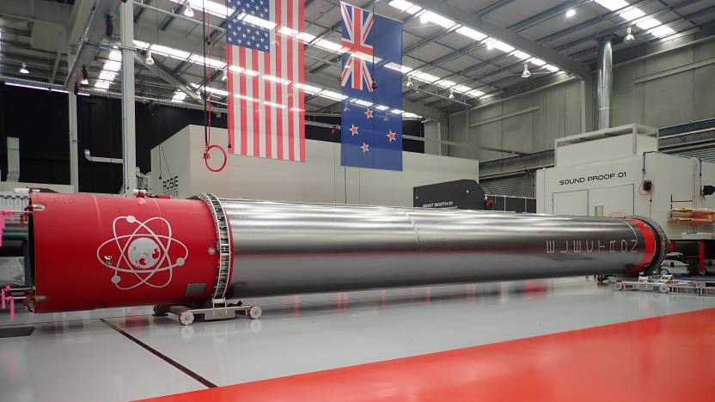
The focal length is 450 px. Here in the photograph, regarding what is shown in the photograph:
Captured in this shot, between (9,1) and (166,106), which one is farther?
(166,106)

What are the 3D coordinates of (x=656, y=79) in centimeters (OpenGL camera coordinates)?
(740, 302, -1119)

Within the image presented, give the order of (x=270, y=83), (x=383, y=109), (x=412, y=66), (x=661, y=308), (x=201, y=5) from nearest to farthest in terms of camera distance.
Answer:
1. (x=661, y=308)
2. (x=270, y=83)
3. (x=383, y=109)
4. (x=201, y=5)
5. (x=412, y=66)

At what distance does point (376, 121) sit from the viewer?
23.4ft

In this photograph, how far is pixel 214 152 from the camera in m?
8.33

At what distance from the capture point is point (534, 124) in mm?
13953

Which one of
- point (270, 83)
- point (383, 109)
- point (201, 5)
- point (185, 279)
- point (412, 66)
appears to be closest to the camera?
point (185, 279)

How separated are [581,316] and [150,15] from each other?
9.57 metres

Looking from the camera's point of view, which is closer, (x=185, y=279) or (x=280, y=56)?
(x=185, y=279)

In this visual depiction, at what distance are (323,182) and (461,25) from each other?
4.38 metres

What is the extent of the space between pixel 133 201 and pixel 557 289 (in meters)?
4.10

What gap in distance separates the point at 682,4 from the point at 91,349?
12.0 meters

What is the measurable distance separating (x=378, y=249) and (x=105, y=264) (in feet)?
6.07

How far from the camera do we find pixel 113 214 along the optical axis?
2723mm

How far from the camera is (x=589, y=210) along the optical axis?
22.6 ft

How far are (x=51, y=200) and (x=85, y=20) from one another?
4.84 meters

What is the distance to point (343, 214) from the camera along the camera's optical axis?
354 centimetres

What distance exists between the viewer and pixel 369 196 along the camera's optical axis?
10625 mm

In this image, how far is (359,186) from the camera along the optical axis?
1045 cm

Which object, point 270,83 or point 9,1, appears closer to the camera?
point 270,83

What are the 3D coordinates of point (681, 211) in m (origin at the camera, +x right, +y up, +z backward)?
(4.35, -0.14, -6.07)

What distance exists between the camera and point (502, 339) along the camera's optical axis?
233 cm

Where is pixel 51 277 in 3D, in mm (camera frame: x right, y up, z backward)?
(-1690, -419, -2488)
